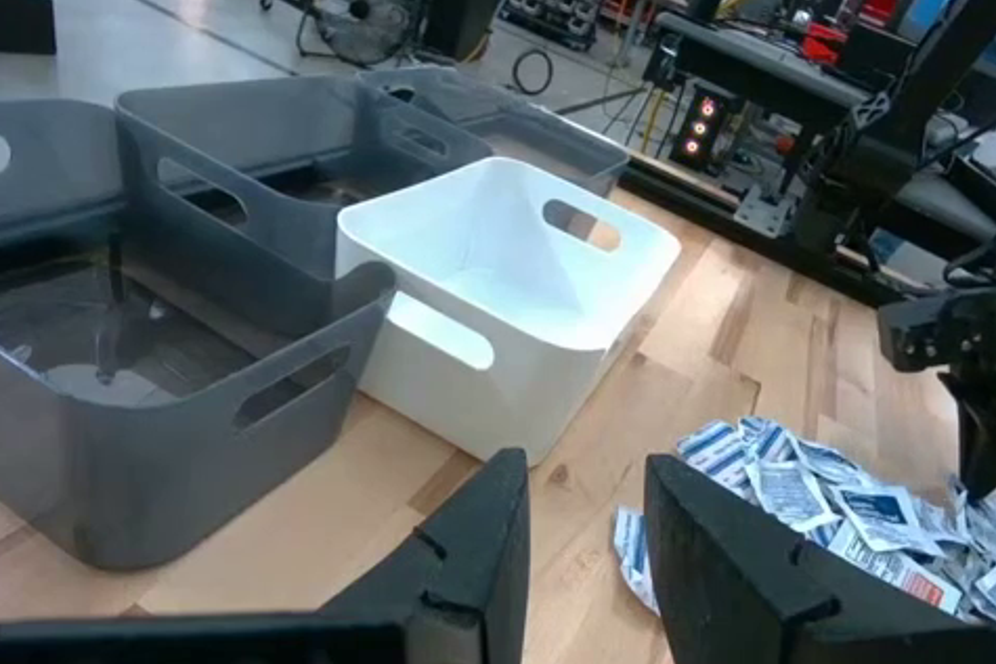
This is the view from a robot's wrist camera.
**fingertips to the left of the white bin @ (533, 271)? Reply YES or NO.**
NO

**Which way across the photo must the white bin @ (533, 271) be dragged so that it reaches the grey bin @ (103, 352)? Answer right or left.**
left

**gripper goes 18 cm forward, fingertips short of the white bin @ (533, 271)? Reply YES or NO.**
YES

